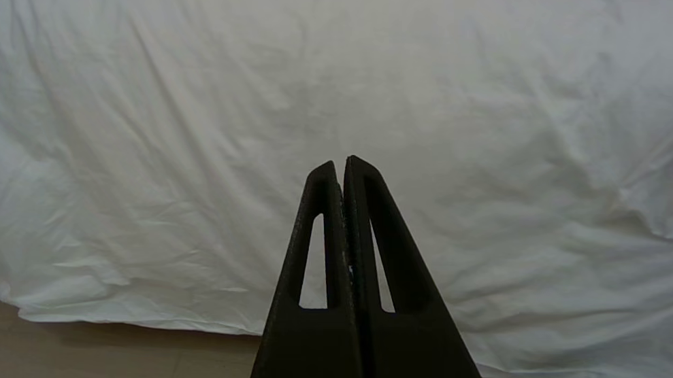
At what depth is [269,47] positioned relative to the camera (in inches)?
18.45

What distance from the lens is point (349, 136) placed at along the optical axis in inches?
18.65

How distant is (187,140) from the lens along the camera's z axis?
0.47 metres

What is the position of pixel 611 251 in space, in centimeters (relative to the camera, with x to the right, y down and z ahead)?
(29.3, 6.8, 49.2)

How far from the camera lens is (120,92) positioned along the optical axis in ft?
1.53

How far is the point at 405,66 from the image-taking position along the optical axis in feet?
1.52

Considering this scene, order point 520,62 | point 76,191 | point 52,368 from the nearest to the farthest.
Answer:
point 520,62, point 76,191, point 52,368

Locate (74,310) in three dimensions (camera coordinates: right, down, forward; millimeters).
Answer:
(-353, 164, 562)

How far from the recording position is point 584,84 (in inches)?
17.77

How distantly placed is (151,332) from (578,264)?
2.198ft

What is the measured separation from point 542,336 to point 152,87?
548mm

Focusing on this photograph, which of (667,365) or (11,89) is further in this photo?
(667,365)

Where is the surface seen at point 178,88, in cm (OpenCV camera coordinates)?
(-17.1, -10.8, 46.5)

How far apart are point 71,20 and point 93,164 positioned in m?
0.16

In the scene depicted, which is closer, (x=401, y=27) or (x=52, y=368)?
(x=401, y=27)

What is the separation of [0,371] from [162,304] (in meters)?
0.41

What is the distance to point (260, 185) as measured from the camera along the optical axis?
488 mm

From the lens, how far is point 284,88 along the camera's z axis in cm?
47.0

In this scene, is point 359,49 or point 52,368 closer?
point 359,49

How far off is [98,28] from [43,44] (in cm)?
6.7

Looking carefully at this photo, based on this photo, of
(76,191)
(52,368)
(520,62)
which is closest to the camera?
(520,62)

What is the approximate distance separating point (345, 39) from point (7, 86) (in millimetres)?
398

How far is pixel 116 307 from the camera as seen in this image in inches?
22.36
